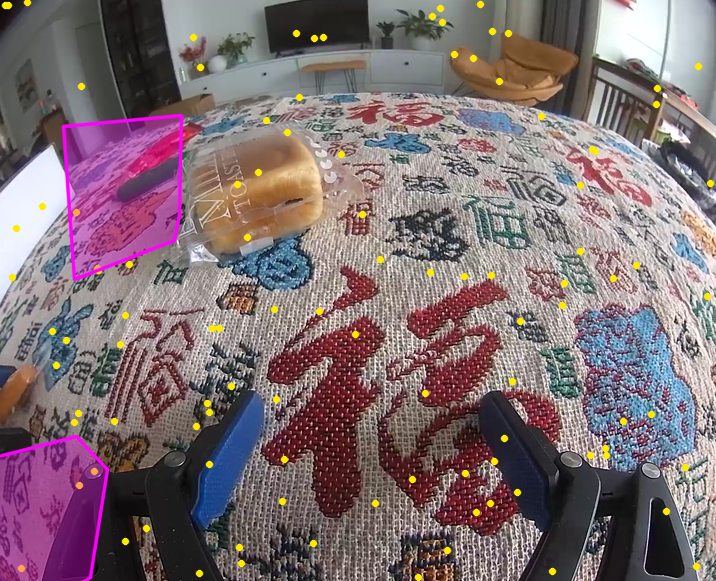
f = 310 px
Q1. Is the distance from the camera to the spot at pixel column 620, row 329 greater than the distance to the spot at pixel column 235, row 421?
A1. Yes

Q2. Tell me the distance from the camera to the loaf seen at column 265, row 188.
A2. 156 mm

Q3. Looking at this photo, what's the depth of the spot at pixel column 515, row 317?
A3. 139 mm

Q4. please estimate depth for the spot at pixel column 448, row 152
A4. 260 mm

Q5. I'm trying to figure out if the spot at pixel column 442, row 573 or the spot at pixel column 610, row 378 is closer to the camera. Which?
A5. The spot at pixel column 442, row 573

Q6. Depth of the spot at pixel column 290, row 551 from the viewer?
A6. 78 mm

